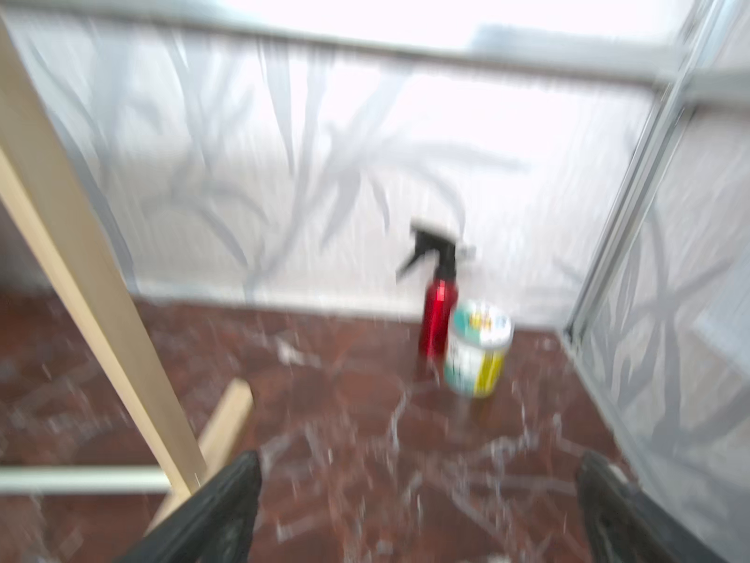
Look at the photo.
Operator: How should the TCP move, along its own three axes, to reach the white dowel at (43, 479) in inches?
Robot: Left 13.7 inches / down 7.7 inches / forward 4.7 inches
